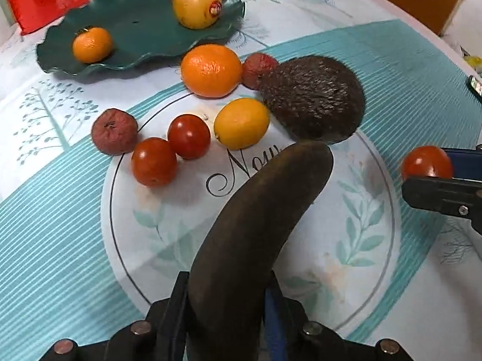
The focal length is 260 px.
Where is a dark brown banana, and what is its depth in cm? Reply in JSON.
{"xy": [257, 232], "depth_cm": 10.2}
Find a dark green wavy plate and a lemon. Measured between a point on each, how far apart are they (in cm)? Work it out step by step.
Dark green wavy plate: pixel (147, 41), depth ≈ 21.2 cm
Lemon: pixel (241, 123), depth ≈ 14.6 cm
Difference across the image ≈ 14.8 cm
Depth difference = 21.2 − 14.6 = 6.6 cm
Straight-line distance = √(difference across the image² + depth difference²) = √(14.8² + 6.6²) = 16.2 cm
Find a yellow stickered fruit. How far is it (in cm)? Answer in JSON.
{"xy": [196, 5], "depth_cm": 19.2}
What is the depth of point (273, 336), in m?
0.083
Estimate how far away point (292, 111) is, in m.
0.140
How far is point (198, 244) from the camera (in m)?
0.145
